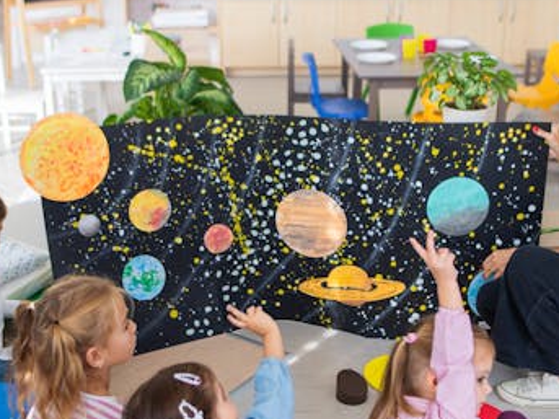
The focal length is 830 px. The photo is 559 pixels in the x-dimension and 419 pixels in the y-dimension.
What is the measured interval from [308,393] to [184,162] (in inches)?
37.1

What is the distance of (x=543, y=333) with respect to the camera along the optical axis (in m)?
2.78

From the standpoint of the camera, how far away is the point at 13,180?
514 centimetres

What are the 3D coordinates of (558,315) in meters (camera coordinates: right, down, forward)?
(0.92, 0.35, 2.76)

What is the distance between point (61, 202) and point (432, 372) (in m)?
1.48

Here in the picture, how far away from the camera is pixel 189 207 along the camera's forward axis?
3.02 metres

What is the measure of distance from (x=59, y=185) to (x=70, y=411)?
107 centimetres

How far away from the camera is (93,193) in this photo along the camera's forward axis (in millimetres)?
2889

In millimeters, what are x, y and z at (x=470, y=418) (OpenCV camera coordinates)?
(449, 492, 1957)

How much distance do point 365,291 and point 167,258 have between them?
0.77m

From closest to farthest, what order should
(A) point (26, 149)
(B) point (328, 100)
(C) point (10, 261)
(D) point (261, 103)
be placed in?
(A) point (26, 149)
(C) point (10, 261)
(B) point (328, 100)
(D) point (261, 103)

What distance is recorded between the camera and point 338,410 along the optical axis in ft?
9.42

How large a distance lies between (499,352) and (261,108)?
3961 millimetres

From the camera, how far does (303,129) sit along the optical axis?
3.01 metres

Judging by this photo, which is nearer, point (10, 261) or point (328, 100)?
point (10, 261)

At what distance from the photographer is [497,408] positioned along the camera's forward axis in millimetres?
2812

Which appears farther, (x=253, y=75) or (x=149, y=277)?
(x=253, y=75)

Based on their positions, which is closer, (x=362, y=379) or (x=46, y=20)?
(x=362, y=379)

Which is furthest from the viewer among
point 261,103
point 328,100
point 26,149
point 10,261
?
point 261,103

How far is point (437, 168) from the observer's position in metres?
2.99

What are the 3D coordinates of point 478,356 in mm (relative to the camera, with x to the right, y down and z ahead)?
(503, 372, 2108)

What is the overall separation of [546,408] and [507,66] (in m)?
4.73

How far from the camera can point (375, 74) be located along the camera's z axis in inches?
187
